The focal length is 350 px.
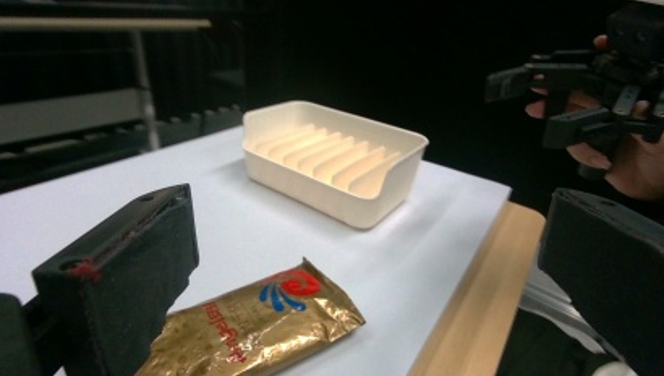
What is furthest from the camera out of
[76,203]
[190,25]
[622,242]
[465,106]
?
[190,25]

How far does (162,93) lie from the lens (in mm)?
2353

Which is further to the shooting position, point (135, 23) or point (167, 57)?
point (167, 57)

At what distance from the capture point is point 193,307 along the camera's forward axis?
276mm

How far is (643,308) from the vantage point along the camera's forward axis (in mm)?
64

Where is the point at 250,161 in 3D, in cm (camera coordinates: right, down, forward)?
(-11.4, -3.7, 49.3)

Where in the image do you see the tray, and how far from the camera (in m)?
[332,158], 0.458 m

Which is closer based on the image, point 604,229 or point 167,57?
point 604,229

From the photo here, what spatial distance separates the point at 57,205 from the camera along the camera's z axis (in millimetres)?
426

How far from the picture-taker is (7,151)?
1.774 metres

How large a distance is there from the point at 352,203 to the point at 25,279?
32.2cm

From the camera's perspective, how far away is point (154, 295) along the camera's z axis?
0.240 feet

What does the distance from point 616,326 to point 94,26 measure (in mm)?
1382

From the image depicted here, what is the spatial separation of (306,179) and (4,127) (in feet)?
5.479

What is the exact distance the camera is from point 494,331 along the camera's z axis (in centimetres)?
33.4

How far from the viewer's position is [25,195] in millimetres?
438

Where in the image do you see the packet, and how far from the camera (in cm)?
[251,328], 26.2 cm

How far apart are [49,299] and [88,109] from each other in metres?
1.989

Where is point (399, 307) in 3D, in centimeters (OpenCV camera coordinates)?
(6.3, 11.1, 32.8)
